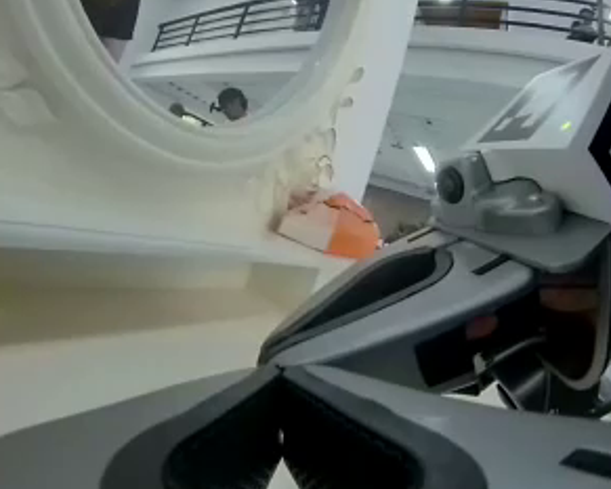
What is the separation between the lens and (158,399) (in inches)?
3.09

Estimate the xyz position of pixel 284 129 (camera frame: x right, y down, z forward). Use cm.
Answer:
(-2.7, -15.8, 41.5)

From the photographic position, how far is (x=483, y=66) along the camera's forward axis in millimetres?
2230

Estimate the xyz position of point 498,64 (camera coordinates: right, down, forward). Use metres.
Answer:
(1.606, -1.428, 2.153)

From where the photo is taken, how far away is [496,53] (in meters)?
2.146

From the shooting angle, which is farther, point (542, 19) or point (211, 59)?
point (211, 59)

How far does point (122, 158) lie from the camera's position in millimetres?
251

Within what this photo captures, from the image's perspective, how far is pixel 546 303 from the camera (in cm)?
11.0

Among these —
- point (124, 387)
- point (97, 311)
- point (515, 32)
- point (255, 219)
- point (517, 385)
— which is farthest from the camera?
point (515, 32)

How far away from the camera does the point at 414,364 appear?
4.11 inches

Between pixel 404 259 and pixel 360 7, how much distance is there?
1.652 feet

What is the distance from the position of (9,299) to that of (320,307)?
0.801 ft

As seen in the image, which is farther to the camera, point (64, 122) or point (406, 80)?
point (406, 80)

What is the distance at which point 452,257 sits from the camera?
5.04 inches

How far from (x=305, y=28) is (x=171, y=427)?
3.490 meters

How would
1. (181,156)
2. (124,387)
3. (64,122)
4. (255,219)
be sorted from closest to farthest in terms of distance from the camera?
(124,387) < (64,122) < (181,156) < (255,219)

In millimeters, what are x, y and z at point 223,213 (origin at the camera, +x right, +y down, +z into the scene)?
(-103, -39, 388)

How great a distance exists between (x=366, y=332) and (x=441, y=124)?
14.798 ft

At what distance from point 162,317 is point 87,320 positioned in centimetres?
7.2

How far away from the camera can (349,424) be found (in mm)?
78

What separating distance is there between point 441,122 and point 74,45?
14.521 feet

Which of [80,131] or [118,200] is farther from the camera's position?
[118,200]

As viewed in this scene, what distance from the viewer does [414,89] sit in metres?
3.009
